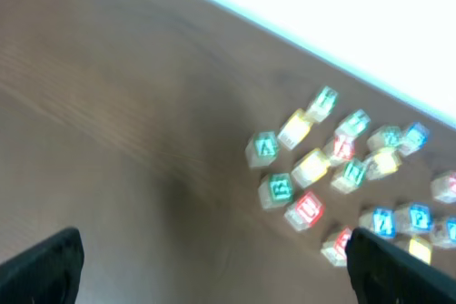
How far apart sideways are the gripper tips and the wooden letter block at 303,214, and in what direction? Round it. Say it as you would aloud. Right eleven centimetres.
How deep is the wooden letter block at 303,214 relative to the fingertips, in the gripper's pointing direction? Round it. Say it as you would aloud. Twenty-two centimetres.
